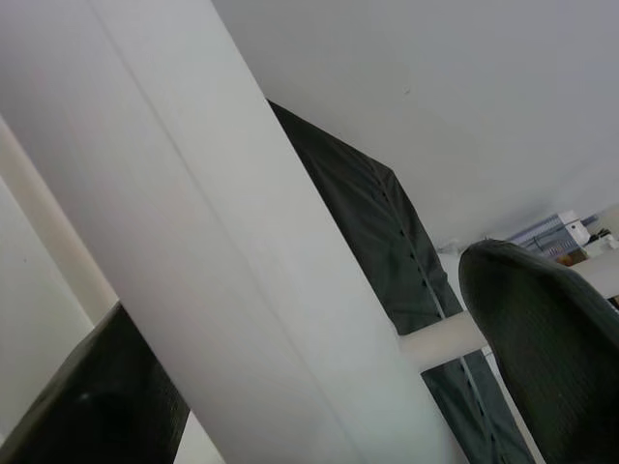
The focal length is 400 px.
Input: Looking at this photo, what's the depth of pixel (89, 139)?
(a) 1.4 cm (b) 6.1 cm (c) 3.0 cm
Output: b
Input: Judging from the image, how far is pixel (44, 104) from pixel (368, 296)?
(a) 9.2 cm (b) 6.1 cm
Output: b
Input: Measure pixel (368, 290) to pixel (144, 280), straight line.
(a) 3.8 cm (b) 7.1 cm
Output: a
